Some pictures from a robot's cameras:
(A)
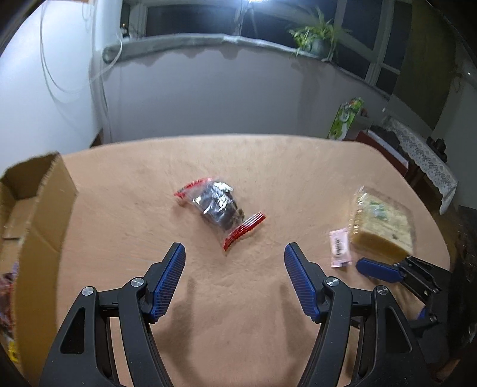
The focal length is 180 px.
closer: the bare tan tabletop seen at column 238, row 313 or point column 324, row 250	the bare tan tabletop seen at column 238, row 313
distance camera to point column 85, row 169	8 in
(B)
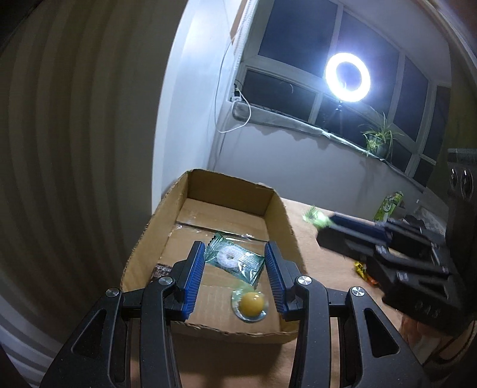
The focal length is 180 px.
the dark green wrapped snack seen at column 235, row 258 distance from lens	4 in
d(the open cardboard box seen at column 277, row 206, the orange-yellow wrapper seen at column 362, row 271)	8 in
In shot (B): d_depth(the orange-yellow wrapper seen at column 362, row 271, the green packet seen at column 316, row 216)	5 in
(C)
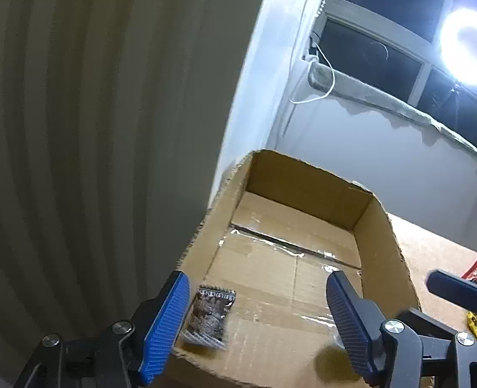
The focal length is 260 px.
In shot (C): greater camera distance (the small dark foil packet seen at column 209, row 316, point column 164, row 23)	the small dark foil packet seen at column 209, row 316
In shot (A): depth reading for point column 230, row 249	6 in
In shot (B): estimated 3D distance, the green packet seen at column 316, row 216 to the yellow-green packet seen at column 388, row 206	46 in
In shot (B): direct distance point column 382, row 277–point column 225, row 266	4 in
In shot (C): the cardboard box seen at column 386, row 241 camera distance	9 in
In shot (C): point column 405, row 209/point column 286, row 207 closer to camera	point column 286, row 207
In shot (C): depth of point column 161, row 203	7 in
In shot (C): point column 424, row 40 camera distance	41 in
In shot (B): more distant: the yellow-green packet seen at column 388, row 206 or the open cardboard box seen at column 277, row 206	the yellow-green packet
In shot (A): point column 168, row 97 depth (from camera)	22 in
